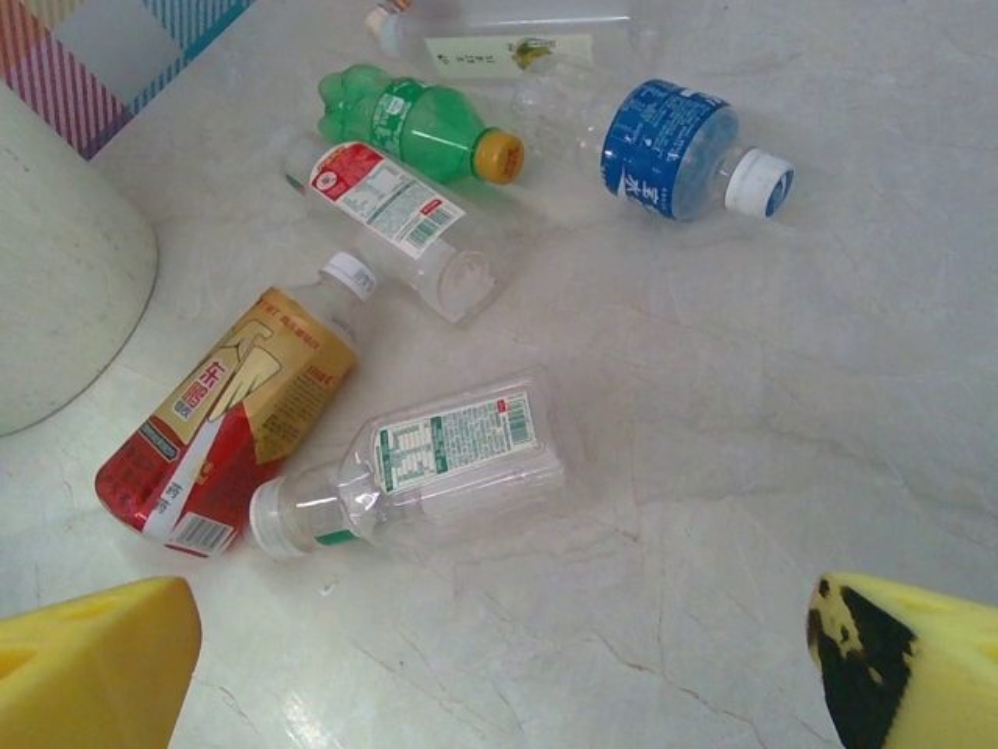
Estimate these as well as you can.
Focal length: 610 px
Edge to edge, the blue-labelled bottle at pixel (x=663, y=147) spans 2.4 inches.
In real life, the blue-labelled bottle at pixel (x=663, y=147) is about 6.4 inches long.
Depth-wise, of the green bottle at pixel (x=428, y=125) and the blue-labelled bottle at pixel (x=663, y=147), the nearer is the blue-labelled bottle.
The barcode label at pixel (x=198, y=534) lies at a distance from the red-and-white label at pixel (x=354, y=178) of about 8.5 inches.
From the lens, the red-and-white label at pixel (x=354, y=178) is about 14.3 inches away.
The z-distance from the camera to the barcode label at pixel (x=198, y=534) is 12.3 inches.
